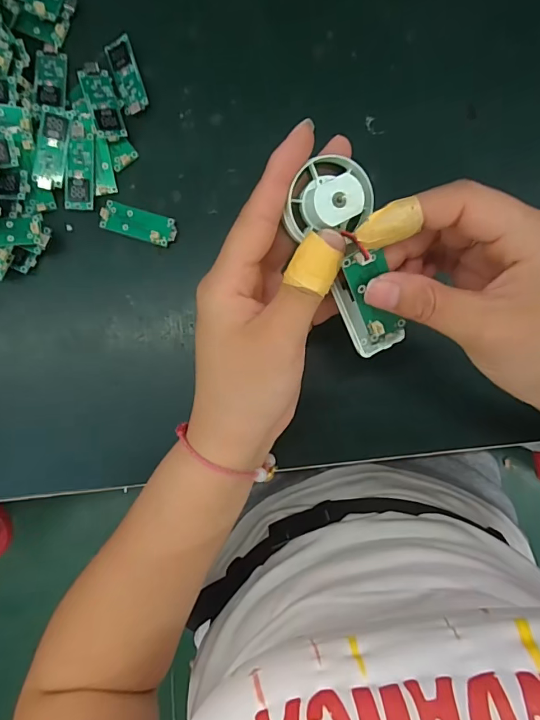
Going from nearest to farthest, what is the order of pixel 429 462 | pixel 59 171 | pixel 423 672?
pixel 423 672 → pixel 59 171 → pixel 429 462

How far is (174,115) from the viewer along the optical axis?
29.6cm

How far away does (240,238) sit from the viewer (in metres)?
0.189

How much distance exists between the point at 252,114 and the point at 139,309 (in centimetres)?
15.1

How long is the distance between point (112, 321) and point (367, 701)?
24.5 centimetres

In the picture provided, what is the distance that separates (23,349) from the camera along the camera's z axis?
296 mm

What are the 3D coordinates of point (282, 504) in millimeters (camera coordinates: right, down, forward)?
(11, 128, 388)

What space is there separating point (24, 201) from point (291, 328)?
21.2 cm

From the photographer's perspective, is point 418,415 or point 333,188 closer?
point 333,188

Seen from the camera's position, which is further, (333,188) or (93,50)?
(93,50)

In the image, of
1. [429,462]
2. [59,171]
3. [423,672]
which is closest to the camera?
[423,672]

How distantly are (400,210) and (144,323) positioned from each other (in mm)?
186

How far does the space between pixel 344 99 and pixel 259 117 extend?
0.059 meters

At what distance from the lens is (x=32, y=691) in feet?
0.834

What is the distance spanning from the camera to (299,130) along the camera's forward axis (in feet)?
0.583

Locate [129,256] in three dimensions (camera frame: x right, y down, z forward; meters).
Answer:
(-0.094, -0.069, 0.293)

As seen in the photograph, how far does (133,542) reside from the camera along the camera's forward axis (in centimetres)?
24.4

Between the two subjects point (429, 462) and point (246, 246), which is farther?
point (429, 462)

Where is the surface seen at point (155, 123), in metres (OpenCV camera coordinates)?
(-0.077, -0.159, 0.295)

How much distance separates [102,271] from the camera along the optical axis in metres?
0.295

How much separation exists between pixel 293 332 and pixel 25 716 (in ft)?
0.878

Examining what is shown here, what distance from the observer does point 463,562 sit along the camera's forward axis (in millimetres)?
287

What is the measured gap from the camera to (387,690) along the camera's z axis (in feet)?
0.519
